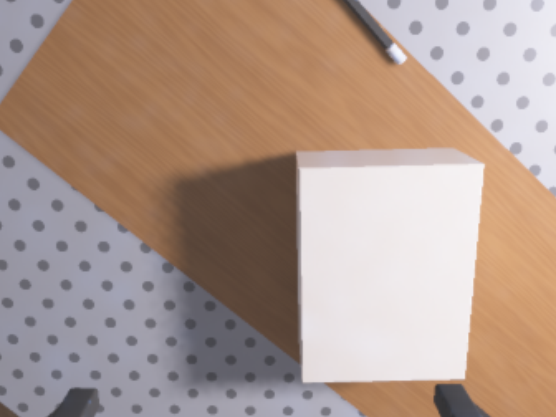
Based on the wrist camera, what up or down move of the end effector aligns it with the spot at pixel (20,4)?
It's 0.140 m up.
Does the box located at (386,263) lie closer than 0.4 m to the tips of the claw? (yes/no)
Yes
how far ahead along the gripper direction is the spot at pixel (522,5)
0.271 m along the approach axis.
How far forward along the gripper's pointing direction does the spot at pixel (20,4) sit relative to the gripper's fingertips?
Roughly 0.276 m.
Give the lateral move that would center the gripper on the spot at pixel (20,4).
Probably 0.172 m to the left.
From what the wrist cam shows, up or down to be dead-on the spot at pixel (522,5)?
It has to go up to point at the spot at pixel (522,5).
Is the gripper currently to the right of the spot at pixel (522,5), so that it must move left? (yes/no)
No
